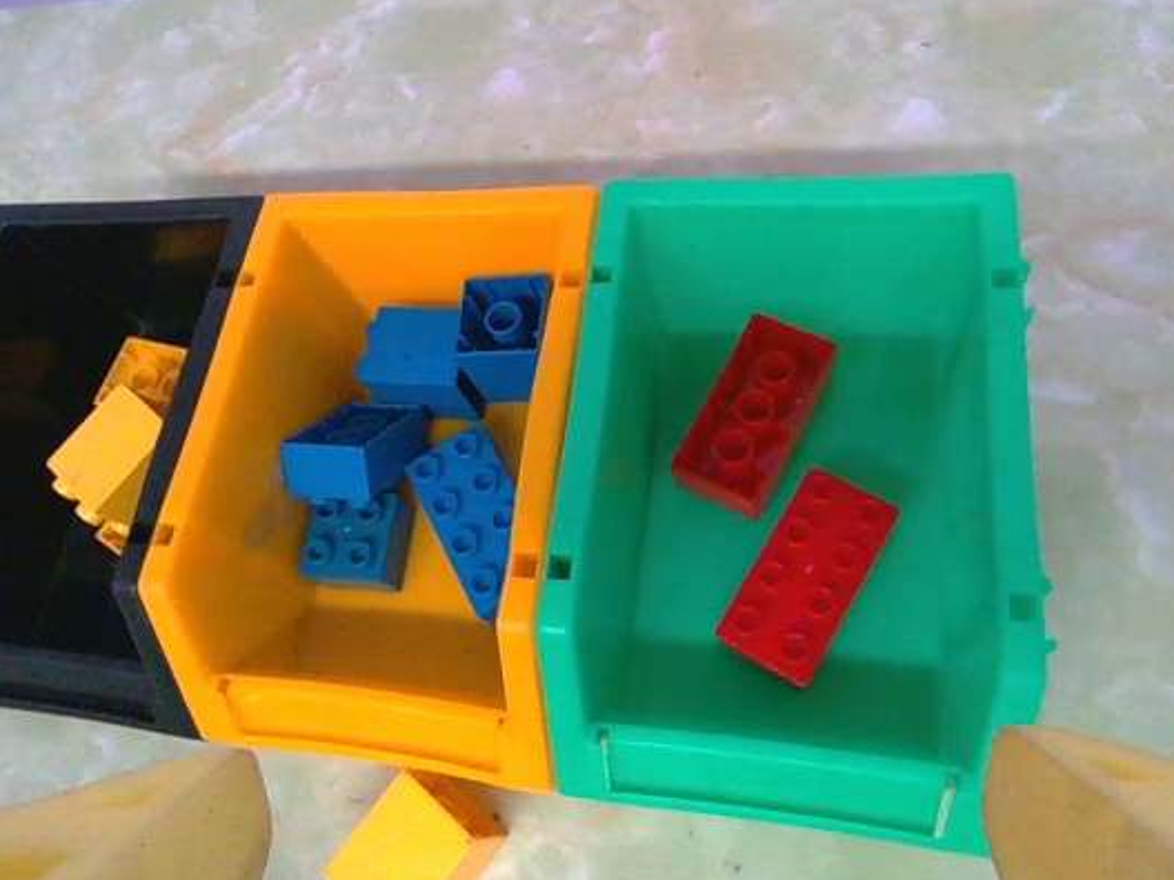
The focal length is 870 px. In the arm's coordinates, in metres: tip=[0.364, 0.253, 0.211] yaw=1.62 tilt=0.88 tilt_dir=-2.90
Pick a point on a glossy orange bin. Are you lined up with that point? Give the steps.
Glossy orange bin: at (425, 661)
Where the gripper would land if lowered vertically: (754, 811)
Gap right in the picture ≈ -0.112 m
Gap up in the picture ≈ 0.052 m
Picture right, in the arm's axes = (cos(yaw), sin(yaw)) = (cos(1.62), sin(1.62)) = (-0.049, 0.999)
Picture up, in the arm's axes = (-sin(yaw), cos(yaw)) = (-0.999, -0.049)
Move = gap right · picture right + gap up · picture up = -0.112 · (-0.049, 0.999) + 0.052 · (-0.999, -0.049) = (-0.046, -0.114) m
New position = tip + move = (0.364, 0.253) + (-0.046, -0.114) = (0.318, 0.139) m
Length of the move = √((-0.046)² + (-0.114)²) = 0.123 m
Lined up (within 0.02 m)? 0.123 ≥ 0.02, so no
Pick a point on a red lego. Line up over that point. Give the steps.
Red lego: at (790, 605)
Where the gripper would land if lowered vertically: (754, 811)
Gap right in the picture ≈ 0.015 m
Gap up in the picture ≈ 0.058 m
Picture right, in the arm's axes = (cos(yaw), sin(yaw)) = (cos(1.62), sin(1.62)) = (-0.049, 0.999)
Picture up, in the arm's axes = (-sin(yaw), cos(yaw)) = (-0.999, -0.049)
Move = gap right · picture right + gap up · picture up = 0.015 · (-0.049, 0.999) + 0.058 · (-0.999, -0.049) = (-0.059, 0.012) m
New position = tip + move = (0.364, 0.253) + (-0.059, 0.012) = (0.305, 0.265) m
Length of the move = √((-0.059)² + 0.012²) = 0.060 m
Lined up before moving (within 0.02 m)? 0.060 ≥ 0.02, so no
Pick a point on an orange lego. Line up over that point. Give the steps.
Orange lego: at (425, 841)
Where the gripper would land if lowered vertically: (754, 811)
Gap right in the picture ≈ -0.096 m
Gap up in the picture ≈ -0.006 m
Picture right, in the arm's axes = (cos(yaw), sin(yaw)) = (cos(1.62), sin(1.62)) = (-0.049, 0.999)
Picture up, in the arm's axes = (-sin(yaw), cos(yaw)) = (-0.999, -0.049)
Move = gap right · picture right + gap up · picture up = -0.096 · (-0.049, 0.999) + (-0.006) · (-0.999, -0.049) = (0.011, -0.096) m
New position = tip + move = (0.364, 0.253) + (0.011, -0.096) = (0.375, 0.157) m
Length of the move = √(0.011² + (-0.096)²) = 0.097 m
Lined up before moving (within 0.02 m)? 0.097 ≥ 0.02, so no
